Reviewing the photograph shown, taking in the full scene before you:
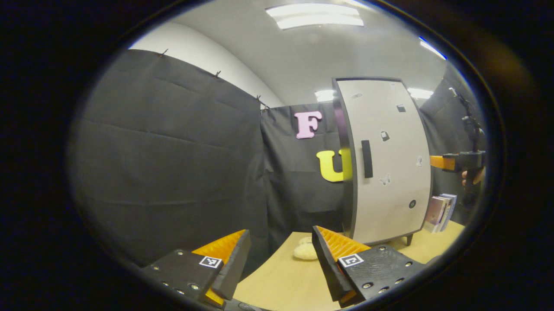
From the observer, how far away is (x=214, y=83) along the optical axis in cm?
107.0

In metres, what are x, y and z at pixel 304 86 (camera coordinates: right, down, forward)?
(0.696, -2.068, 2.996)

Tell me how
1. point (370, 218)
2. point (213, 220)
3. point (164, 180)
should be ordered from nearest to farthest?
point (370, 218) → point (164, 180) → point (213, 220)

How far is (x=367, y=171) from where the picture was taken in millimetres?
445

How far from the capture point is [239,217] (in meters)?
1.05

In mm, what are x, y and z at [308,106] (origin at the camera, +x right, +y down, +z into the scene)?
(367, -699, 1472)

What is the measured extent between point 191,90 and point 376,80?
4.132 ft

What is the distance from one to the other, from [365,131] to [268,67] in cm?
296.2

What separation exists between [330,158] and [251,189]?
79.5 centimetres

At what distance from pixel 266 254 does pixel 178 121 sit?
1571mm

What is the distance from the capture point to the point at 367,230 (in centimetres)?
42.6

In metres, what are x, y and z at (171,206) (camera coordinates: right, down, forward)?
(-0.639, 0.325, 0.615)

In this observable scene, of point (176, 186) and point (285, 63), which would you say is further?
point (285, 63)

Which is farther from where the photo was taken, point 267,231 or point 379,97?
point 267,231

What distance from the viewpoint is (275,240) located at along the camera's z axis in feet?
3.91

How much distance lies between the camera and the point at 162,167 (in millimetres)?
622

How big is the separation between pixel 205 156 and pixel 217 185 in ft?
0.87

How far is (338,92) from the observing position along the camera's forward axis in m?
0.52

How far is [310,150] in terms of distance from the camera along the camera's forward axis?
1293mm

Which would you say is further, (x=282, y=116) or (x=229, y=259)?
(x=282, y=116)

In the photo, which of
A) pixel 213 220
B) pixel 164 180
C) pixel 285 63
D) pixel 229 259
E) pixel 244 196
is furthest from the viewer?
pixel 285 63

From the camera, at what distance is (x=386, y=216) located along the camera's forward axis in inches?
15.98

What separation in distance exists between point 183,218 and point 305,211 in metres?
1.00
